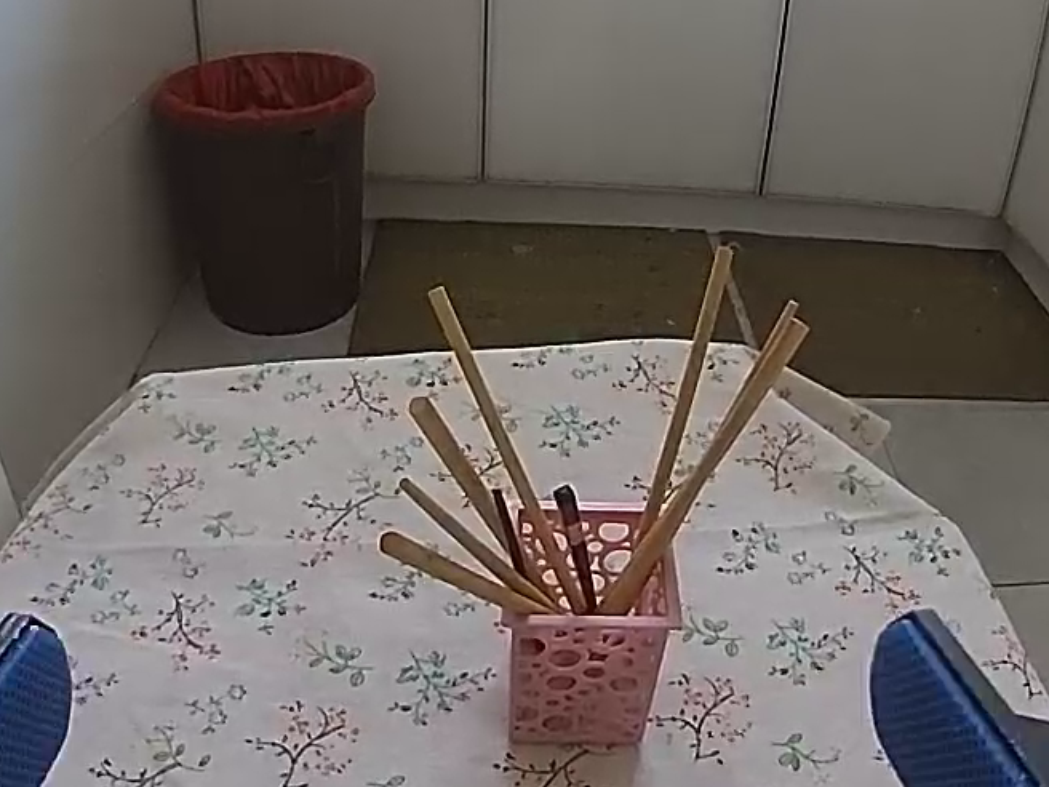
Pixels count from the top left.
the brown waste bin at pixel [258, 131] physical width: 23.4 cm
the wooden chopstick at pixel [782, 335] or the brown waste bin at pixel [258, 131] farther away: the brown waste bin
